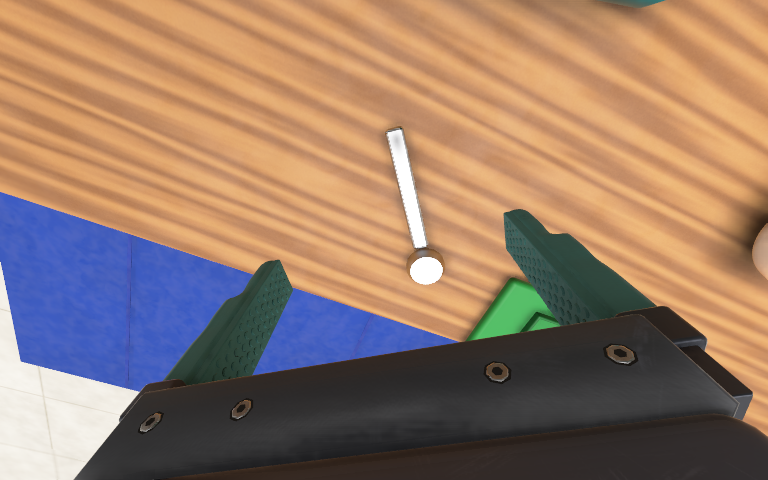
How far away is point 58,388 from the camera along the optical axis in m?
1.629

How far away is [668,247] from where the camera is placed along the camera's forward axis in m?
0.336

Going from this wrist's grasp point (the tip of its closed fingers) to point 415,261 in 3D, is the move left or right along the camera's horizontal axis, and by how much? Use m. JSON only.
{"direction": "right", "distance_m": 0.031}

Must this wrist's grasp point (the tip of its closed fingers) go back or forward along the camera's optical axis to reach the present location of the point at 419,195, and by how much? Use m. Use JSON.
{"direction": "forward", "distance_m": 0.163}

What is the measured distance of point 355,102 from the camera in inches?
10.92

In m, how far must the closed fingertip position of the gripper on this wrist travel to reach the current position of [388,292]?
0.226

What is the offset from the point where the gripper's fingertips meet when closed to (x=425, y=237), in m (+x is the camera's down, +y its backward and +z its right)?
(-0.010, -0.176, 0.041)

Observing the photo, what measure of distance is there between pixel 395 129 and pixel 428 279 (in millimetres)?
165

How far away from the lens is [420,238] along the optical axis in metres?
0.329

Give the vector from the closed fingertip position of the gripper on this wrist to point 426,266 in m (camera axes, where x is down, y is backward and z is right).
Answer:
(0.022, -0.185, 0.044)

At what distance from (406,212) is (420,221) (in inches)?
0.71

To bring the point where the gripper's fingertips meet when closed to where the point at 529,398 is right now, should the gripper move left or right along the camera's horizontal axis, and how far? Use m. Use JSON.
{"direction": "right", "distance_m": 0.020}

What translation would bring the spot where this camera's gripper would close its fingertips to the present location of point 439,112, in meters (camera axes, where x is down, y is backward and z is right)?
(-0.124, -0.127, 0.048)

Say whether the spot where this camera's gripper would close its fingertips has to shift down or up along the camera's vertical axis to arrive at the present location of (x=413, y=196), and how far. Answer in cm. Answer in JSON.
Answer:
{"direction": "up", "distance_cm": 5.1}

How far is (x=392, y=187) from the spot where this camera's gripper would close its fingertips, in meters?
0.171

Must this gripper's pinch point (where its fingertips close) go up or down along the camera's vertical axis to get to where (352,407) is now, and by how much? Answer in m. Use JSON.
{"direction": "down", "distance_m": 0.024}

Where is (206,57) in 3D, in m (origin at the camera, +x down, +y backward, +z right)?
(-0.158, -0.264, -0.154)

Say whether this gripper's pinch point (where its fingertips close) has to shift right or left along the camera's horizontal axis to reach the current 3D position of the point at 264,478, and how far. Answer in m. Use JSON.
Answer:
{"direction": "left", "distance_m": 0.022}

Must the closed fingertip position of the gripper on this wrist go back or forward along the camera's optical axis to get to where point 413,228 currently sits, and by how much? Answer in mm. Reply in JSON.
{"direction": "forward", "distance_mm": 171}

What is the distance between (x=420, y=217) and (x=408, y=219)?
0.041 ft
